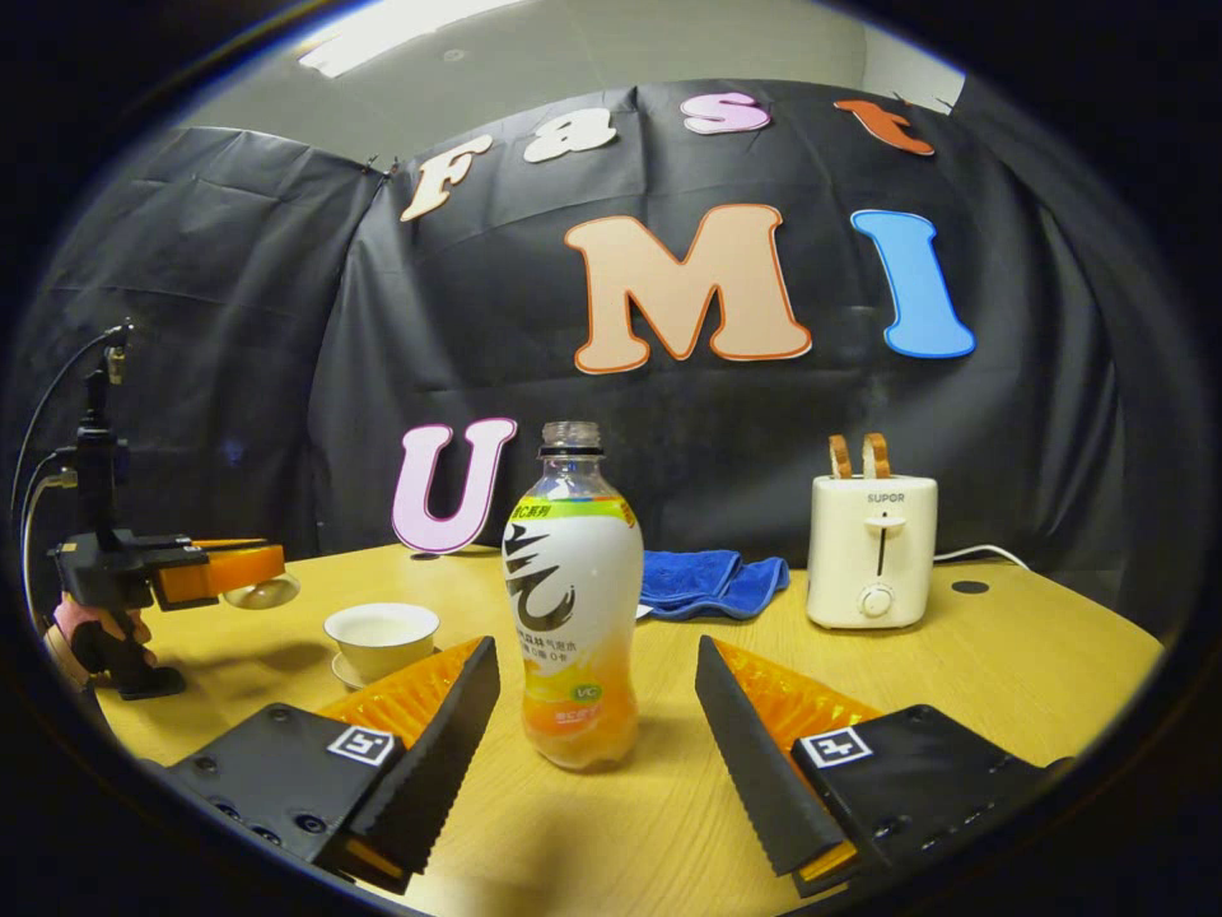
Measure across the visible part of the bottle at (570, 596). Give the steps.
True size ≈ 5.7 cm
Edge pixels: (509, 596), (639, 596)
Size in pixels = 639 − 509 = 130 px
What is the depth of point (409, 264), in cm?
87.3
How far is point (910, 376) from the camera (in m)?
0.478
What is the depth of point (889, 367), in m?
0.493
